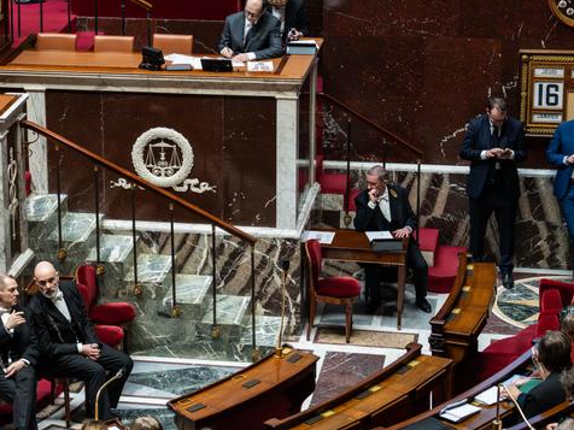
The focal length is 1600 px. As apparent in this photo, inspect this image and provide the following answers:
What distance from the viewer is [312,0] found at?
1499 cm

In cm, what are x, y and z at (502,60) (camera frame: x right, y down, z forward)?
(179, -129, 1356)

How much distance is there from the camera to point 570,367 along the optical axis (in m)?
8.29

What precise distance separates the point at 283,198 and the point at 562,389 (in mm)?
3951

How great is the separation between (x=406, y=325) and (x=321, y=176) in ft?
5.74

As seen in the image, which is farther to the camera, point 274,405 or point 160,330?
point 160,330

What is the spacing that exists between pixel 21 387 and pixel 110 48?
341cm

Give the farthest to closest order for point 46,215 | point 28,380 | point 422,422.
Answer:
point 46,215
point 28,380
point 422,422

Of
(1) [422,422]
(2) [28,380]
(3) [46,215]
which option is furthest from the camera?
(3) [46,215]

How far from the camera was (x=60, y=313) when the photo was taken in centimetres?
1042

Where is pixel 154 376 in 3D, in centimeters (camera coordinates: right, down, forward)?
(-94, 115, 1142)

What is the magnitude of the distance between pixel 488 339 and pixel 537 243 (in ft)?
5.48

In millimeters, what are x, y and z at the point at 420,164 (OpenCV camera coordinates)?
(1121, -432, 13716)

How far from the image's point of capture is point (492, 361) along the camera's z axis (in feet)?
33.6

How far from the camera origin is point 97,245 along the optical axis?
38.8 ft

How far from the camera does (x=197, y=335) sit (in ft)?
38.9

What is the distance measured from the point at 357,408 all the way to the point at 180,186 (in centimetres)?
377

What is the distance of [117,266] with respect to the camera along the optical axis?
1199 cm

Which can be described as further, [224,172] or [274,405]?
[224,172]

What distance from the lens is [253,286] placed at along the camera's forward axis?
1186 cm

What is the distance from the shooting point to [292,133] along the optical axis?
39.3 ft

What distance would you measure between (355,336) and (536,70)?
293 centimetres

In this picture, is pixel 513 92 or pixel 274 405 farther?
pixel 513 92
